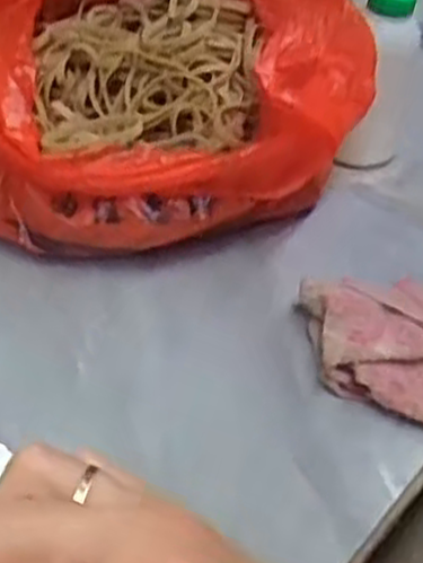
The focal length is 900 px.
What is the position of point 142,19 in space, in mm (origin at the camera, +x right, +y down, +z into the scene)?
(-44, -162, 585)

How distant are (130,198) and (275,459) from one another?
0.168 m

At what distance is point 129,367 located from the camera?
48.1 cm

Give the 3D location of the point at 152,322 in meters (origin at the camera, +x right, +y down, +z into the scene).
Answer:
(-0.033, 0.023, 0.504)

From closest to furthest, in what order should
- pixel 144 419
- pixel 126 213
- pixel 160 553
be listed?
pixel 160 553
pixel 144 419
pixel 126 213

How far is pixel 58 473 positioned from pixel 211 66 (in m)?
0.358

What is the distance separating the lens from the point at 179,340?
19.69 inches

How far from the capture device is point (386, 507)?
17.53 inches

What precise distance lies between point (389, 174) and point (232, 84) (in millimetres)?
142

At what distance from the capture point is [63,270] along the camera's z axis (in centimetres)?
53.6

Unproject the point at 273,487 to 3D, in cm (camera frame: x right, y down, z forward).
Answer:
(3.1, 10.3, 44.7)

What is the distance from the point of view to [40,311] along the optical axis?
513 mm

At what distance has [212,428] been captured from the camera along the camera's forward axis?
18.28 inches

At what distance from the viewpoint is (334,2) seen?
54.8 cm

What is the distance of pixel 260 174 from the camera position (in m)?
0.521

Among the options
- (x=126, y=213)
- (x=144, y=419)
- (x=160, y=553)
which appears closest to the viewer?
(x=160, y=553)

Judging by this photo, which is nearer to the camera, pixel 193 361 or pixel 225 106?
pixel 193 361

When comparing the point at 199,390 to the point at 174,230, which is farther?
the point at 174,230

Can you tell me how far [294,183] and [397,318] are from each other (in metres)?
0.100

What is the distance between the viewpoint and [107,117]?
54.4cm

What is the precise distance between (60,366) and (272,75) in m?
0.191

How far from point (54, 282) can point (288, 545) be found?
20.7 centimetres
